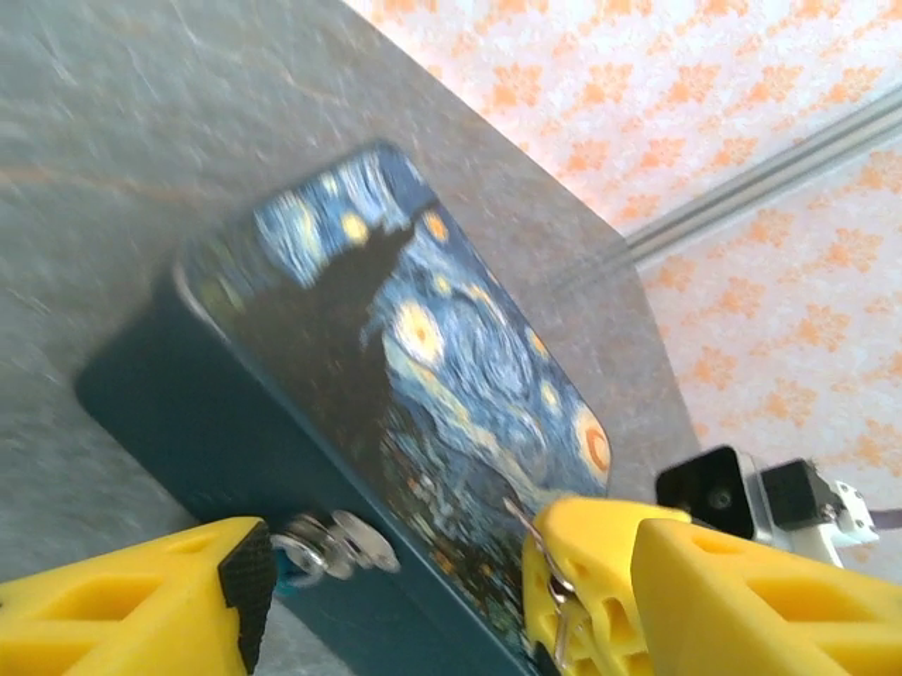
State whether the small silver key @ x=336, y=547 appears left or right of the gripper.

left

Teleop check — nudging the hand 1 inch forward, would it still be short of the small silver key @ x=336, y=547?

yes

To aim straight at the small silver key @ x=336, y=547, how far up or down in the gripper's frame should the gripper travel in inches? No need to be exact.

down 2 inches

